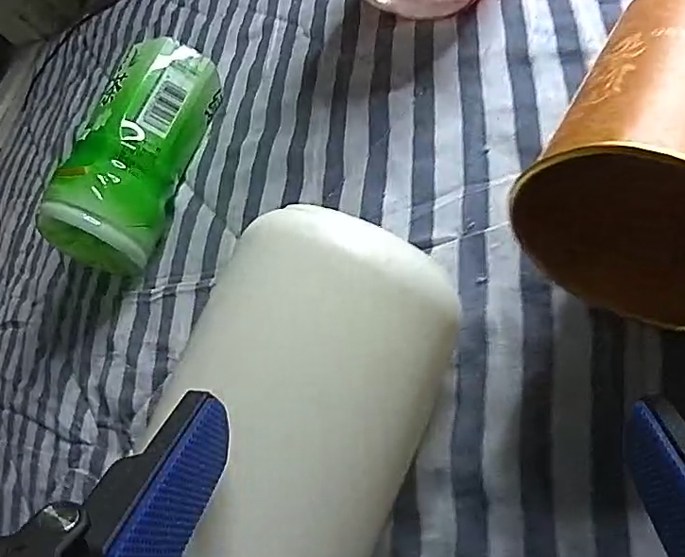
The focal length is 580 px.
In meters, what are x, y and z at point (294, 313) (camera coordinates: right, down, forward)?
(-0.012, 0.009, 0.143)

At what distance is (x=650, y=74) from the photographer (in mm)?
116

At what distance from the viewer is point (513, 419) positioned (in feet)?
0.547

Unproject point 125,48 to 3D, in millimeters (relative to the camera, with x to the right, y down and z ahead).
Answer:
(-196, -195, 457)

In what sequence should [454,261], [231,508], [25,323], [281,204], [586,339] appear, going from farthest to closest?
1. [25,323]
2. [281,204]
3. [454,261]
4. [586,339]
5. [231,508]

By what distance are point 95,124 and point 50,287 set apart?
13.0cm

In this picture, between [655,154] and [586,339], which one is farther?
[586,339]

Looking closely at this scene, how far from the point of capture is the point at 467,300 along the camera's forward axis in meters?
0.192

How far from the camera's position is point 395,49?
0.264 m

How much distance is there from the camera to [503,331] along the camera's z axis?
180 millimetres

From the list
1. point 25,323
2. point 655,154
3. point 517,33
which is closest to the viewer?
point 655,154

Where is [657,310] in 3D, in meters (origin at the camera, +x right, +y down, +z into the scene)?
(0.090, 0.010, 0.151)

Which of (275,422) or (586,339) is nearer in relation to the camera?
(275,422)

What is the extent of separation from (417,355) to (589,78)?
8.7 centimetres

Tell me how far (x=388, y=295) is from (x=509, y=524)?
0.252 ft

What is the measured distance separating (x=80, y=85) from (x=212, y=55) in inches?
7.75

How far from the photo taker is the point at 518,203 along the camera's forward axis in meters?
0.140

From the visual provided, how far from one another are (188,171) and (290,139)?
0.073 meters

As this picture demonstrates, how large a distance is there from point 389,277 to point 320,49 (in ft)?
0.640

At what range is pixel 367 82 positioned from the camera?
264mm

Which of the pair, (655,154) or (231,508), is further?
(231,508)

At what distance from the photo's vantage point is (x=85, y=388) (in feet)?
0.954

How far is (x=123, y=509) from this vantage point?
0.085 meters
